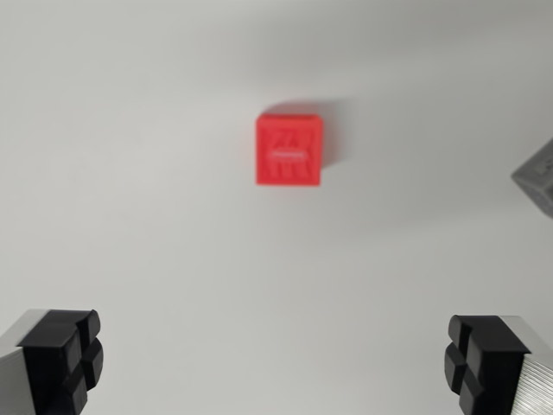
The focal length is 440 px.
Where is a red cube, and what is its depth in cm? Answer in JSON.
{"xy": [289, 138], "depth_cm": 35.3}
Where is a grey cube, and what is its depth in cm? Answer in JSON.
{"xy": [534, 176], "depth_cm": 38.2}
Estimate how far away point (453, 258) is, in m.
0.44
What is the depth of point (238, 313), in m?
0.46
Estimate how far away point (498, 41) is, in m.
0.38
